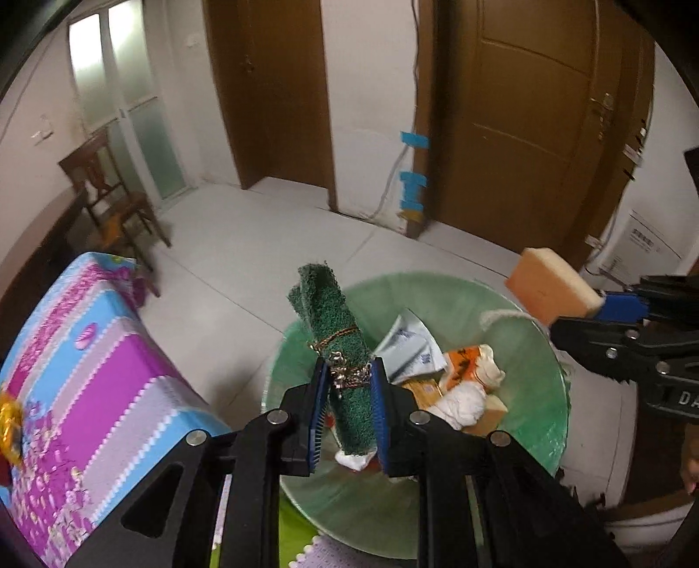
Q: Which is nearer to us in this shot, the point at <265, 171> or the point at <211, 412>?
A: the point at <211, 412>
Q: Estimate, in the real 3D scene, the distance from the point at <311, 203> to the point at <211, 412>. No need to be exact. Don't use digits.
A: one thousand four hundred eighty-five millimetres
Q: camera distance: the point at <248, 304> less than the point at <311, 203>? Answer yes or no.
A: yes
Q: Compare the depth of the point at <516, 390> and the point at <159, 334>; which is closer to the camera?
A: the point at <516, 390>
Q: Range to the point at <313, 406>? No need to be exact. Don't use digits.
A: eighty-one millimetres
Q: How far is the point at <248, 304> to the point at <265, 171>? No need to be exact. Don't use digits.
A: one thousand two hundred two millimetres
